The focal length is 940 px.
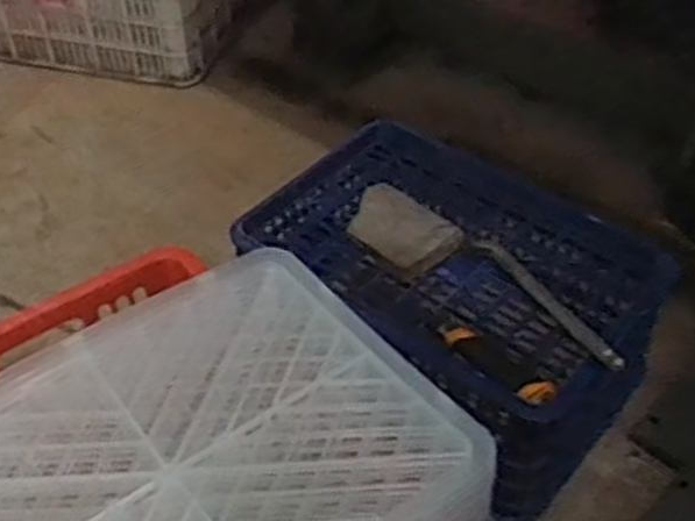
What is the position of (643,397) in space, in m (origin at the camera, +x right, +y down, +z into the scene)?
(0.375, 0.174, 1.174)

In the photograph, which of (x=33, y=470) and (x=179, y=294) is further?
(x=179, y=294)

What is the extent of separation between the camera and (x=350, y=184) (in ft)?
4.164

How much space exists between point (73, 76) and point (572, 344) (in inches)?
43.10

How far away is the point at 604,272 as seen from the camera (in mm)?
1116

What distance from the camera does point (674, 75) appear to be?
4.321 ft

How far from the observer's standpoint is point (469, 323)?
1.050 m

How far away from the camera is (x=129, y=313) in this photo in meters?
0.832

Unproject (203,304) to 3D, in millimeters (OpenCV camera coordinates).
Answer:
(-131, 40, 855)

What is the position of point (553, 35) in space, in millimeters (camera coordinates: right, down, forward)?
(340, -372, 1532)

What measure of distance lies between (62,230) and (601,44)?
876mm

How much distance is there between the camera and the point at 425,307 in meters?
1.059

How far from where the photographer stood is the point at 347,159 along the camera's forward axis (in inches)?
50.53

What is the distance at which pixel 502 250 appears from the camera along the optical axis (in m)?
1.139

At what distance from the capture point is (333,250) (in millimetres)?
1144

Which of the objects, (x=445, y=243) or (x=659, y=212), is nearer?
(x=445, y=243)

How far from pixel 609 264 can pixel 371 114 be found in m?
0.840

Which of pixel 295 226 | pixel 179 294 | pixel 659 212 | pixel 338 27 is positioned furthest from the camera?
pixel 338 27

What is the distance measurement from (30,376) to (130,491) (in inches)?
5.35

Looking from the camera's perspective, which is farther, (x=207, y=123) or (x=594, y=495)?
(x=207, y=123)

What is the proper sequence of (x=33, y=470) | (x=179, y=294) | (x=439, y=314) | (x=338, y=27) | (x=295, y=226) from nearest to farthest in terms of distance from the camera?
(x=33, y=470), (x=179, y=294), (x=439, y=314), (x=295, y=226), (x=338, y=27)

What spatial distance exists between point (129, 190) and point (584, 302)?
75.2 centimetres

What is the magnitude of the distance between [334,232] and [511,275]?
0.740ft
